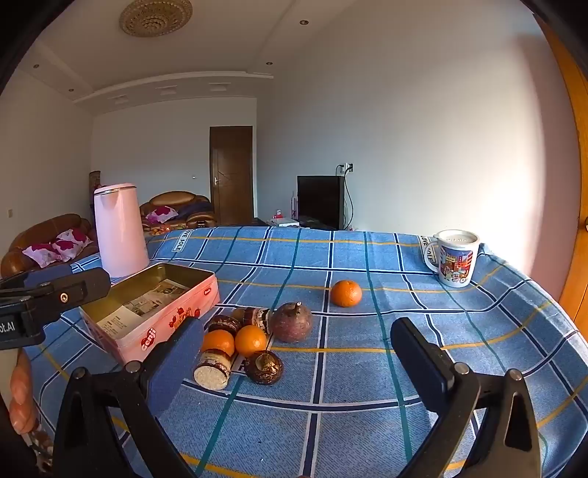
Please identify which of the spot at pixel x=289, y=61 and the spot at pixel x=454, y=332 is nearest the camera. the spot at pixel x=454, y=332
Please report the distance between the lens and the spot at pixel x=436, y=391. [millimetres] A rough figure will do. about 57 millimetres
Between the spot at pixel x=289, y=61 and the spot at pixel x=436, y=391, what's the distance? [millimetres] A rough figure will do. about 3576 millimetres
